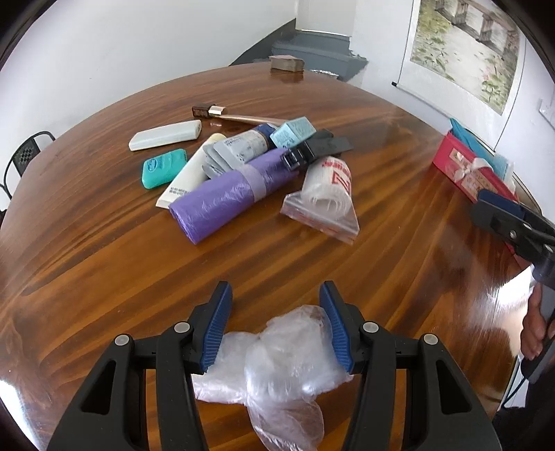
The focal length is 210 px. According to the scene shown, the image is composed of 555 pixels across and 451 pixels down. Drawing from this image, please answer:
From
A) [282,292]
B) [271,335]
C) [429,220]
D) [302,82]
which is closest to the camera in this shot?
[271,335]

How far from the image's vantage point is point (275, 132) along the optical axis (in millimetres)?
188

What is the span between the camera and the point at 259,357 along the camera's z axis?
0.094m

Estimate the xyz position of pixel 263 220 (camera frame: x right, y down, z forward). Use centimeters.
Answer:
(-0.8, -0.9, 17.0)

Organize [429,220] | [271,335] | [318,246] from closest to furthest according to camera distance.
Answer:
[271,335] < [318,246] < [429,220]

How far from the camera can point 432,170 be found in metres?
0.239

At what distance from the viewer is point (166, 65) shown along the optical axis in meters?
1.128

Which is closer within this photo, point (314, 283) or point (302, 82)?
point (314, 283)

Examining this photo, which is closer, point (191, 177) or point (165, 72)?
point (191, 177)

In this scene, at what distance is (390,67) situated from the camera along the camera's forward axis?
928 millimetres

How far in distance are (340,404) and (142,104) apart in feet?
2.003

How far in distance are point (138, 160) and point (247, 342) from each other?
0.823 ft

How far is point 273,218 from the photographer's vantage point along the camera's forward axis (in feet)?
0.561

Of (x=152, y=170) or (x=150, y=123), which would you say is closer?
(x=152, y=170)

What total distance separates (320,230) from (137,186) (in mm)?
193

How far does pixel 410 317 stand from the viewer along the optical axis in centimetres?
12.2

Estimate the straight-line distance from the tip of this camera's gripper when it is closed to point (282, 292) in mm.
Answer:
9

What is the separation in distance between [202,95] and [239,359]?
466 mm

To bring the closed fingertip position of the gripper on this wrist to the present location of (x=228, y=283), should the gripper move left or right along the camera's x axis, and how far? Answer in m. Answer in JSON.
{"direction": "left", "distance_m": 0.025}

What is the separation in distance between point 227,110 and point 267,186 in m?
0.200

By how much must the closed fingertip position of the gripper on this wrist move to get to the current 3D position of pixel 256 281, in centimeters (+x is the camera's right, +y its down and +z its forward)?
(-1.1, -0.2, 0.9)

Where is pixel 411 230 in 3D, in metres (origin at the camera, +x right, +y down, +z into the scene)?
(0.129, -0.001, 0.170)

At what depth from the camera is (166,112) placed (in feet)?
1.034

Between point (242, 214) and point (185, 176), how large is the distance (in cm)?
6.5

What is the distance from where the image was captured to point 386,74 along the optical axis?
990 mm

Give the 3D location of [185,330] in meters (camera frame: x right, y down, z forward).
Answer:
(-0.035, 0.039, 0.073)

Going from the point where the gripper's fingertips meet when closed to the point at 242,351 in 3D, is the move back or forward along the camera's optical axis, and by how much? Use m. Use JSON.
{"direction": "back", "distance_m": 0.030}
